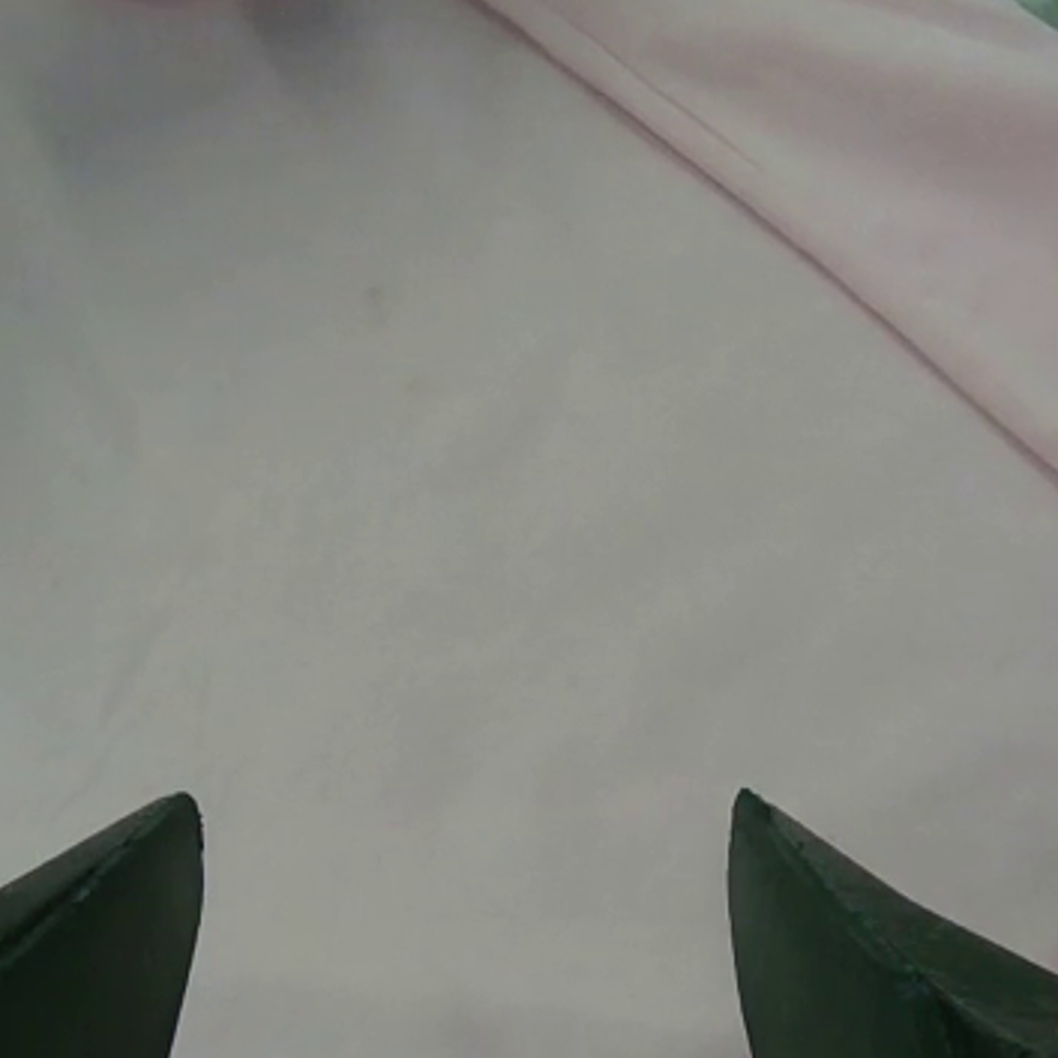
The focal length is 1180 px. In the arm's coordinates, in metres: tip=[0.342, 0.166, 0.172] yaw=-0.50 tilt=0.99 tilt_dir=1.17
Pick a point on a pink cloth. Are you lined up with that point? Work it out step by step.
Pink cloth: pixel (241, 400)
Going straight down, the gripper lands at: (582, 817)
Error right in the image: about -0.096 m
Error up in the image: about 0.116 m
Image right, in the arm's axes = (cos(yaw), sin(yaw)) = (cos(-0.50), sin(-0.50)) = (0.878, -0.479)
Image up, in the arm's axes = (-sin(yaw), cos(yaw)) = (0.479, 0.878)
Move = error right * image right + error up * image up = -0.096 * (0.878, -0.479) + 0.116 * (0.479, 0.878) = (-0.029, 0.148) m
New position = tip + move = (0.342, 0.166) + (-0.029, 0.148) = (0.313, 0.314) m
Distance to move = sqrt((-0.029)^2 + 0.148^2) = 0.151 m
Lined up (within 0.02 m)? 0.151 >= 0.02, so no
